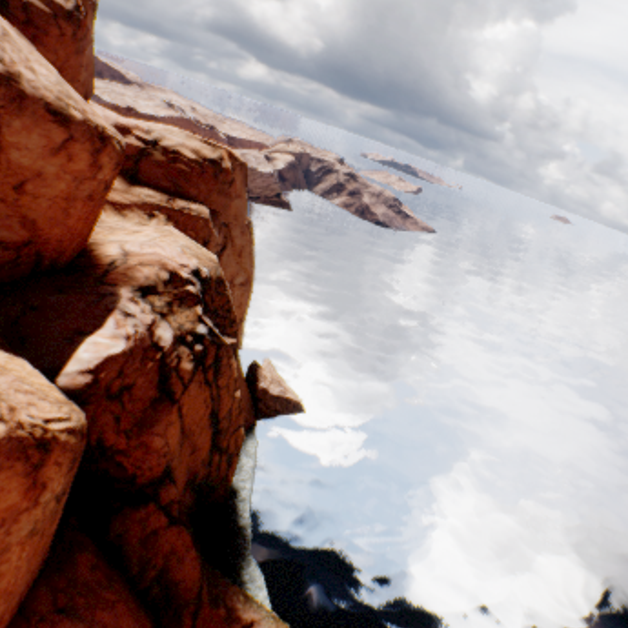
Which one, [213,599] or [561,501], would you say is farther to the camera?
[561,501]

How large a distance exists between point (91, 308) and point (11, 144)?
802cm

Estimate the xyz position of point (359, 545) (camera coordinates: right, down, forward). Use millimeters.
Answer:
(3429, 15368, 41150)

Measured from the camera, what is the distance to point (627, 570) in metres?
45.7

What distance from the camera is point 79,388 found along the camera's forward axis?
25966 mm

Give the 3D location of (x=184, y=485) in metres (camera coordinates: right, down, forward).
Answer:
(-6.66, 9.12, 34.62)

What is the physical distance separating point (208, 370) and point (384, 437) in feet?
83.4

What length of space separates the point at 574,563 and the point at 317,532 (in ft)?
67.9

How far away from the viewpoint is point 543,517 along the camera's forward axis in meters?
49.3

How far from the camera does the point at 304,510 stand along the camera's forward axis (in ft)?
141

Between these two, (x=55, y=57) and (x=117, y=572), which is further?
(x=55, y=57)

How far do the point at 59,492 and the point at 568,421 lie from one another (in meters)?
61.2

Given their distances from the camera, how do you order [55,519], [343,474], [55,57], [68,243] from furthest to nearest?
1. [343,474]
2. [55,57]
3. [68,243]
4. [55,519]

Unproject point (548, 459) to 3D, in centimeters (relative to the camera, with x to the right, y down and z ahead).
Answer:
(2443, 1496, 5882)

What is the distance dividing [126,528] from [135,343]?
8.47m

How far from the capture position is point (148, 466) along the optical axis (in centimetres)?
2935

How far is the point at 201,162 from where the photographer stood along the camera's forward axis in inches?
2000

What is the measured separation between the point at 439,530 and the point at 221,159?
35.8 metres

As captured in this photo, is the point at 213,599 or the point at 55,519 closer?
the point at 55,519

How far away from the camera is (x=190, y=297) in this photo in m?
33.3

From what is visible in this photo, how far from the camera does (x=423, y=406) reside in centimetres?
6200

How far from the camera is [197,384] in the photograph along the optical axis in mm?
32692

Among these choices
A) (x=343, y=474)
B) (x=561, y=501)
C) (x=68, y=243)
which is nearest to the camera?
(x=68, y=243)
